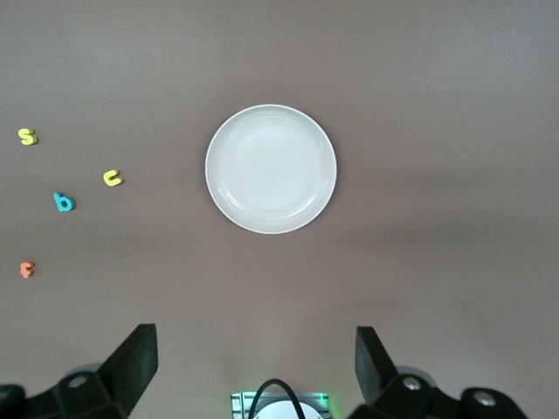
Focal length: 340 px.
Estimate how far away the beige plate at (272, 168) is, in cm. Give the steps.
Actual span ≈ 20.0 cm
Edges: (204, 169), (336, 169)
Apparent span = 336 − 204 = 132 px
Distance = focal length × actual span / apparent span = 340 × 20.0 / 132 = 51.5 cm
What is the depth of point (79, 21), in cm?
47.4
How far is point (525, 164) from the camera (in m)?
0.521
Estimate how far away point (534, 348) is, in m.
0.624
